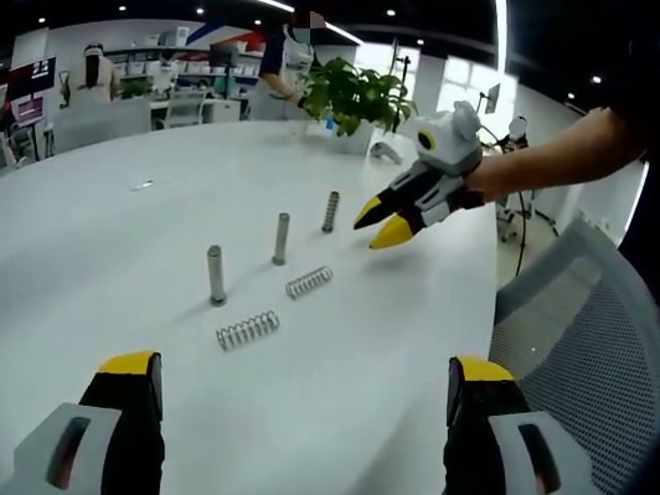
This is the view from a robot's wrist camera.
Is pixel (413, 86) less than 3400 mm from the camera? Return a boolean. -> false
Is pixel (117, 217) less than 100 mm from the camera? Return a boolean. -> false
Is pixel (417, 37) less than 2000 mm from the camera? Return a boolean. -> false
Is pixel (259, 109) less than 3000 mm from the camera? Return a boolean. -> true
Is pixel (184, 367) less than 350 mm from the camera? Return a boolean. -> true
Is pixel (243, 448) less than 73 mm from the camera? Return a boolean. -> false
